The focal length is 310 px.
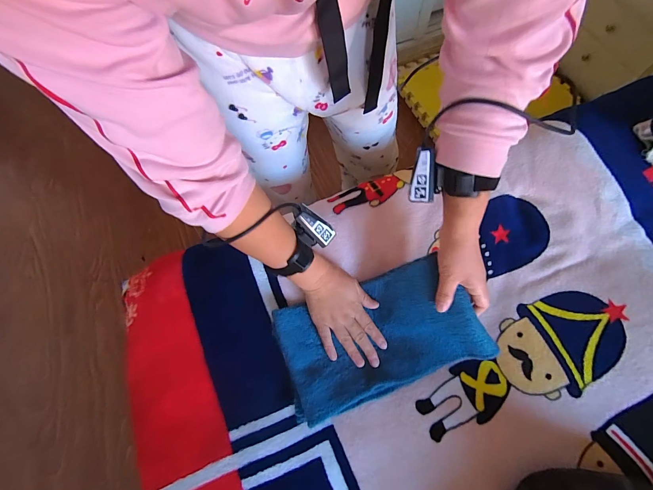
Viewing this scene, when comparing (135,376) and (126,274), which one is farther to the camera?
(126,274)

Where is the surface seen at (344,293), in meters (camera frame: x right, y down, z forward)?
(0.028, 0.075, 0.471)

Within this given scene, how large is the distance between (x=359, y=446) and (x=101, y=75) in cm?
51.1

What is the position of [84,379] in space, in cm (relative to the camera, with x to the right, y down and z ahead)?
(-78.9, 43.9, 100.5)

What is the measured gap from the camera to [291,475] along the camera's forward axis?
43.5cm

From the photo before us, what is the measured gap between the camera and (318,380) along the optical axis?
0.46 metres

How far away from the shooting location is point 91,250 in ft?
3.87

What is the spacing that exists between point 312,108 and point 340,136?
19.8 cm

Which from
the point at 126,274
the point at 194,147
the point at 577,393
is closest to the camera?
the point at 194,147

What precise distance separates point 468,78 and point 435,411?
44.9cm

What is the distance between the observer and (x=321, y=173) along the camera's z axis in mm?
1254

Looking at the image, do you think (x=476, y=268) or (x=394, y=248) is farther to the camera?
(x=394, y=248)

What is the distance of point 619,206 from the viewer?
0.57 metres

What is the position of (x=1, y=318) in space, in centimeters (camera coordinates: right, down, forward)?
(-114.2, 25.8, 108.5)

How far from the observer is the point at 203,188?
30.7 cm

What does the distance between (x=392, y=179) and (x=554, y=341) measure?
0.38 m

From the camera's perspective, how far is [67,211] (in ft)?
4.10

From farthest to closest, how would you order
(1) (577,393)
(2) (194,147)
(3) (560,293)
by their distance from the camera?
(3) (560,293) → (1) (577,393) → (2) (194,147)

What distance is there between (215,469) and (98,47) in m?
0.51

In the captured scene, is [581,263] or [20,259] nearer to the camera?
[581,263]

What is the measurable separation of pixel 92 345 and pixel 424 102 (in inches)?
60.15

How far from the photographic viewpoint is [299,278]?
45.3 cm

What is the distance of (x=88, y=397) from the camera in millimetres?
981
